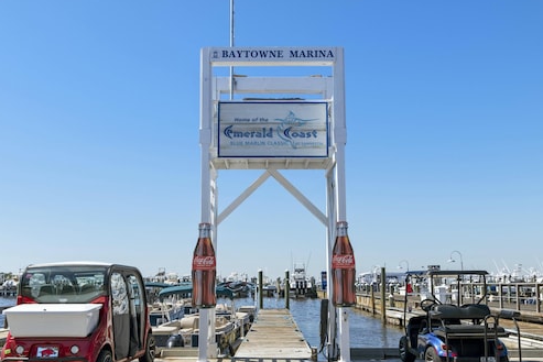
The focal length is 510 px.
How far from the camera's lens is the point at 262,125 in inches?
441

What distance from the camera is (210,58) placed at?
11116mm

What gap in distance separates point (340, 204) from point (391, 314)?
27.8 metres

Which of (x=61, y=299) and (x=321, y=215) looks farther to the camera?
(x=321, y=215)

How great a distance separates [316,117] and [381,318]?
30382 millimetres

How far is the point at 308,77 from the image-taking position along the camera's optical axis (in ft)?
37.7

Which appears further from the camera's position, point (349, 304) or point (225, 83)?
point (225, 83)

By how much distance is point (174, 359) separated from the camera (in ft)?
36.1

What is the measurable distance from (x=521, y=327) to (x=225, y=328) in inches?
538

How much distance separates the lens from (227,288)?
28.5 m

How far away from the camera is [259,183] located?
11.9m

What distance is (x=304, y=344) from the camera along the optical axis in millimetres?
13906

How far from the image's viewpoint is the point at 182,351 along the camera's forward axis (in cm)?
1137

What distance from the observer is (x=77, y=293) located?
26.9 feet

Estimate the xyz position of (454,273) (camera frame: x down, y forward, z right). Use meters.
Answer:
(1.92, 10.73, 3.80)

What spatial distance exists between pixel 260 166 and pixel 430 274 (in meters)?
4.41

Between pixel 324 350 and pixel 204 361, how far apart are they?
472 centimetres

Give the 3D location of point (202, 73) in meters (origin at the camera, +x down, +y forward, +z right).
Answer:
(-2.32, 11.11, -1.49)

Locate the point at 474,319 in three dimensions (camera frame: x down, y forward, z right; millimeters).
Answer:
(2549, 9461, 3721)

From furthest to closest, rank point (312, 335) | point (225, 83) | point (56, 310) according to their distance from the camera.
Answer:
1. point (312, 335)
2. point (225, 83)
3. point (56, 310)

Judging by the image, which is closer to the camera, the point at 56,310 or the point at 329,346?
the point at 56,310

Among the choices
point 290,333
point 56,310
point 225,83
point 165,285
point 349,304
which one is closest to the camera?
point 56,310

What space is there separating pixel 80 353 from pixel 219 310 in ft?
70.8
